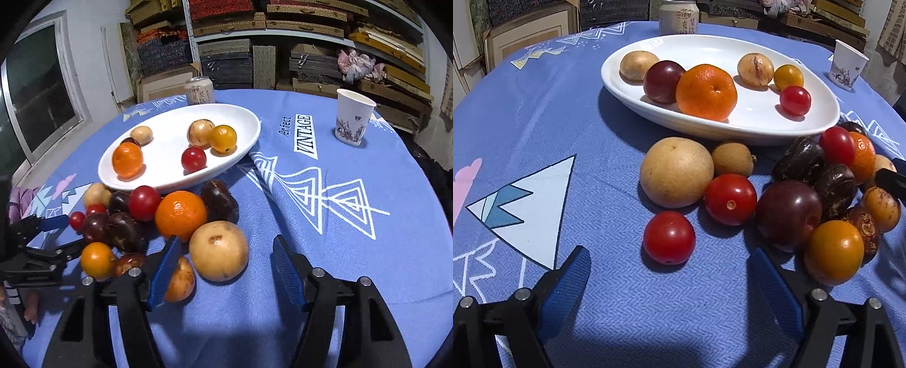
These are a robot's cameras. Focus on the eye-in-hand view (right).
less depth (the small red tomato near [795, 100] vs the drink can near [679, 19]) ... small red tomato
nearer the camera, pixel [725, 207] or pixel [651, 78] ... pixel [725, 207]
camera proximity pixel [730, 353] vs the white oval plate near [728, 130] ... pixel [730, 353]
